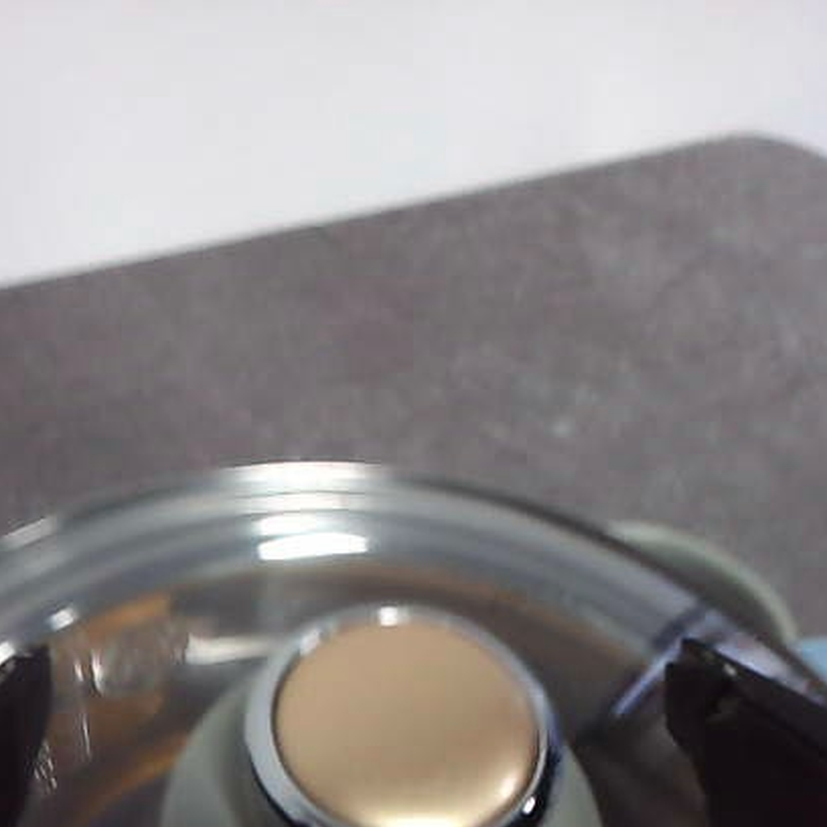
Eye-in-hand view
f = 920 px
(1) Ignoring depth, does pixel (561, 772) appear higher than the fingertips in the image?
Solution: no
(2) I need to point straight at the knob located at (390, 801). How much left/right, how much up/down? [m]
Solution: 0.004 m right; 0.015 m down
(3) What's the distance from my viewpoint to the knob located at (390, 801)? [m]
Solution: 0.129 m
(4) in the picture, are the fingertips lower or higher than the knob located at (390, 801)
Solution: higher
